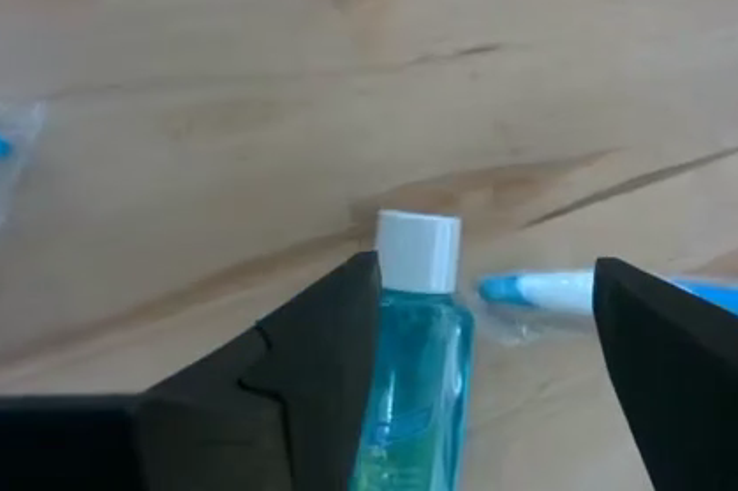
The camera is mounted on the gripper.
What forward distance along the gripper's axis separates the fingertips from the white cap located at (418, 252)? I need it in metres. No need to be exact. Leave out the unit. 0.04
